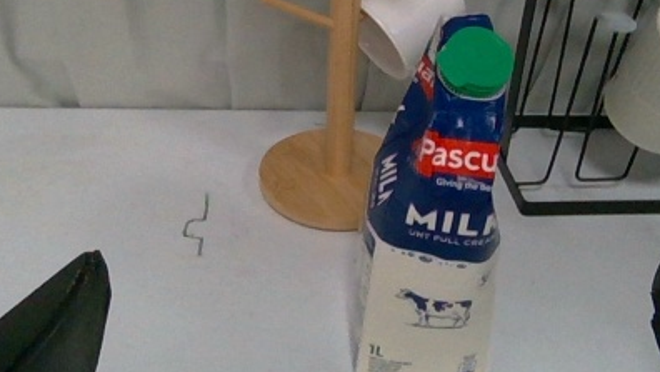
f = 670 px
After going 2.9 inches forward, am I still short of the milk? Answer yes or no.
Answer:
yes
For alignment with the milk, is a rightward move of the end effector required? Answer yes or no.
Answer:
yes
